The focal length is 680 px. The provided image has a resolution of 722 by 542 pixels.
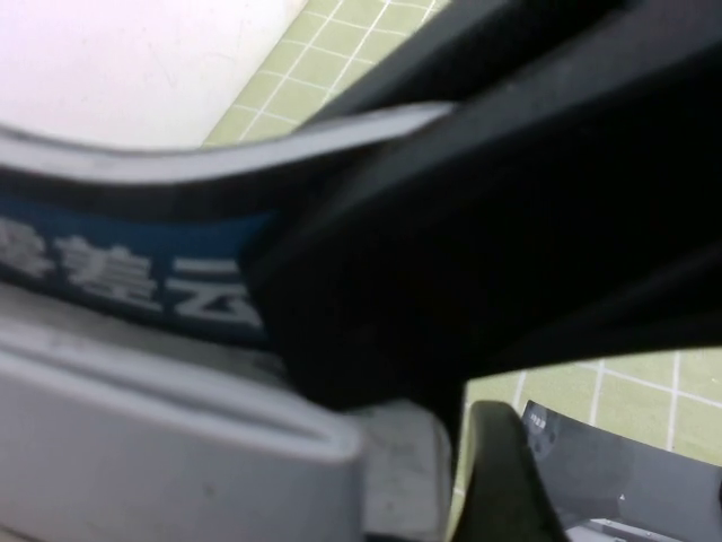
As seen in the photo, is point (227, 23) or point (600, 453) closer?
point (600, 453)

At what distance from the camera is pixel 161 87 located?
0.478m

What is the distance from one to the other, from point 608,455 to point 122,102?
34.9 centimetres

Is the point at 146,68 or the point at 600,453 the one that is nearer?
the point at 600,453

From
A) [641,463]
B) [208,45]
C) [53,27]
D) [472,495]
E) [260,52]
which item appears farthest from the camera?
[260,52]

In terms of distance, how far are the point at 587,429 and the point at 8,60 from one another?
0.331 metres

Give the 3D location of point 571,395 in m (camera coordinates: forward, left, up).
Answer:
(0.388, -0.117, -0.067)

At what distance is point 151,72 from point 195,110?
0.074 metres

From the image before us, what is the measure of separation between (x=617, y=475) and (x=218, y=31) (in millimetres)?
424

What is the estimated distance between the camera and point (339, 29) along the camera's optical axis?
650 millimetres

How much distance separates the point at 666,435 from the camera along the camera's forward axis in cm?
37.0

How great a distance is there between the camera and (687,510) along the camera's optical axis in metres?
0.301

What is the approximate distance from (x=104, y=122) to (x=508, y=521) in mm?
409

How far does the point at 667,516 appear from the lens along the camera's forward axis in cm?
29.9

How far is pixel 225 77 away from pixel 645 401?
0.400 m

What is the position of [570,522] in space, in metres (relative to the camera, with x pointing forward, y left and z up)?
(0.297, -0.089, -0.105)

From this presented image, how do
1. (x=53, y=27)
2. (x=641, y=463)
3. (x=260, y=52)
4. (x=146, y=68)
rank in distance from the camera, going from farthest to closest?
(x=260, y=52) > (x=146, y=68) > (x=53, y=27) > (x=641, y=463)

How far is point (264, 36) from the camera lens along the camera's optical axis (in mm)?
620

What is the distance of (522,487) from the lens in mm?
84

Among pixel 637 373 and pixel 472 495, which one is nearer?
pixel 472 495

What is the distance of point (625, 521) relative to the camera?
0.298m

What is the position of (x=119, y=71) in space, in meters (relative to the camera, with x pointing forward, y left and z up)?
(0.425, 0.150, 0.127)

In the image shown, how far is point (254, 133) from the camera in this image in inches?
21.74
